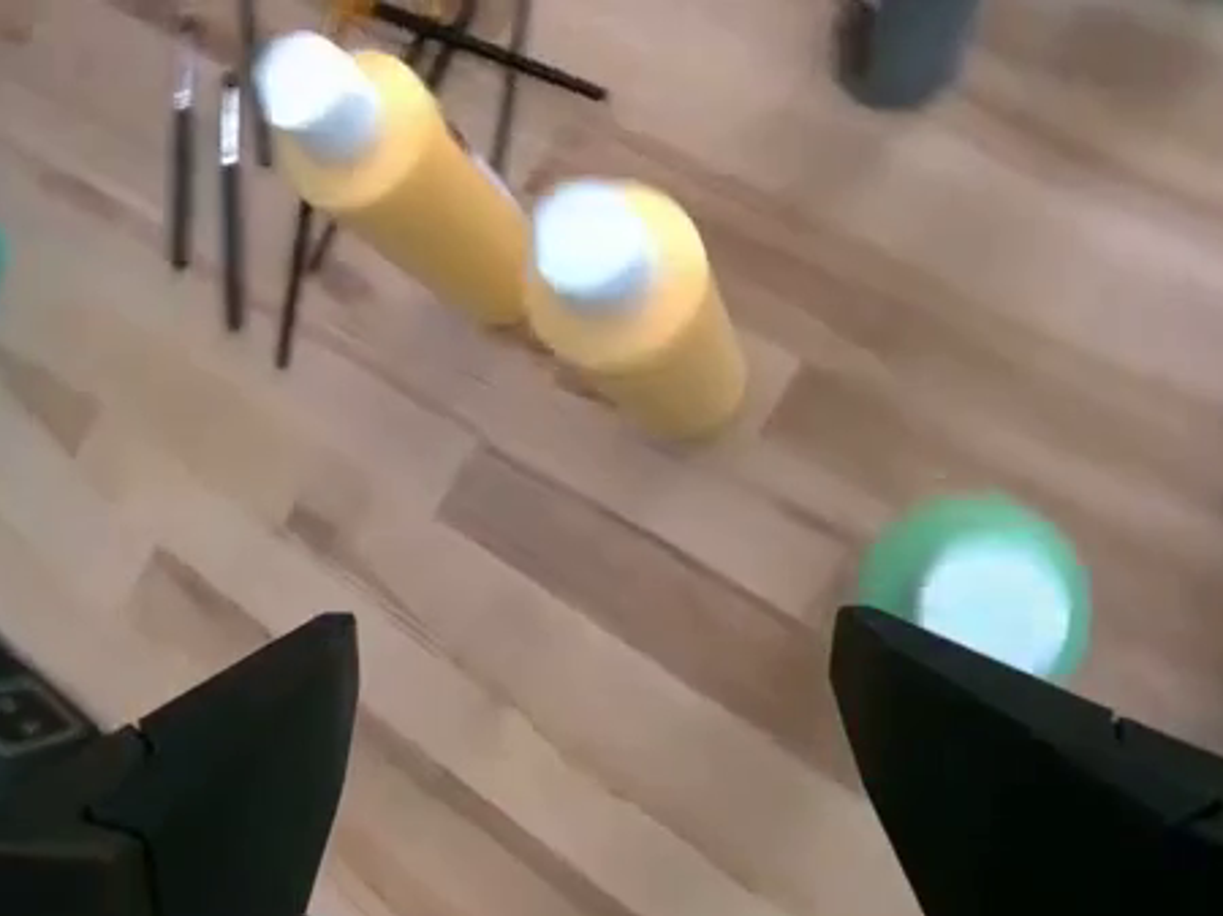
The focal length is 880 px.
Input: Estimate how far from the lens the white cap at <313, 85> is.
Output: 9 inches
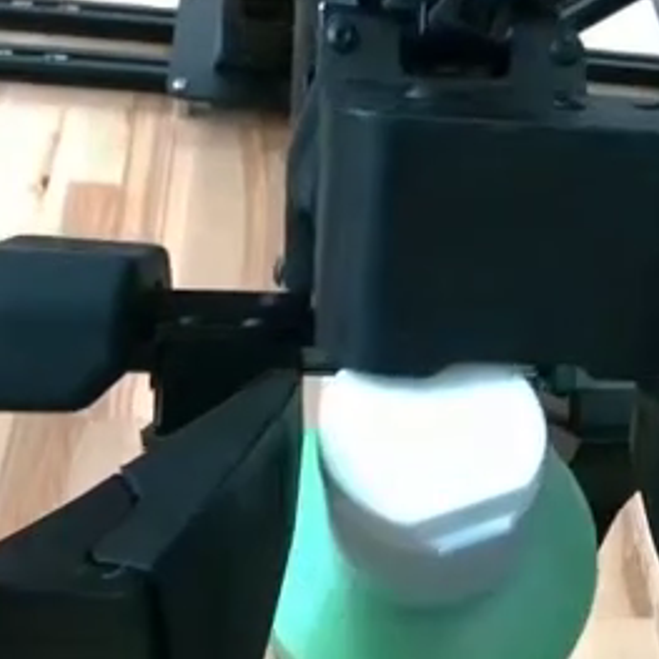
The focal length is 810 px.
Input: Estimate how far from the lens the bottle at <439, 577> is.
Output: 4 inches
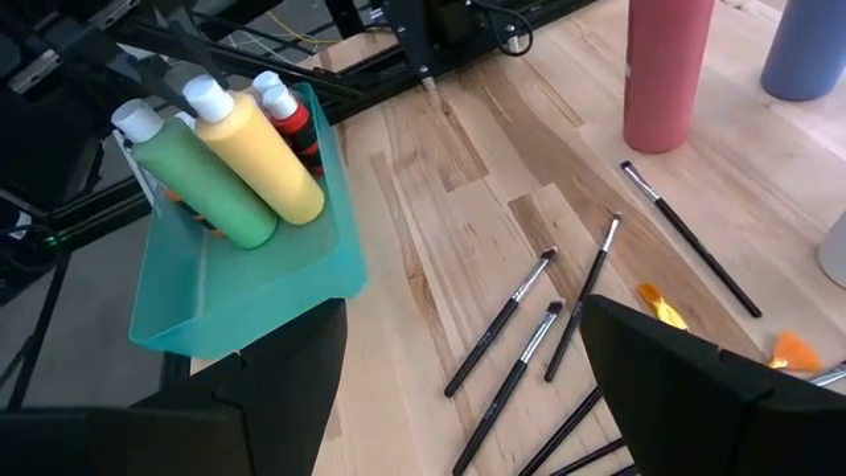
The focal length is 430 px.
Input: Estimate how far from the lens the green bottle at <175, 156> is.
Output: 14 inches
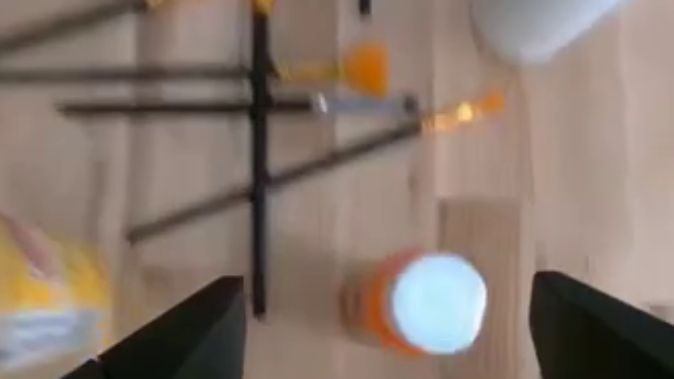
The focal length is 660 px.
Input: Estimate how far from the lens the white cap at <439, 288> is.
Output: 7 inches
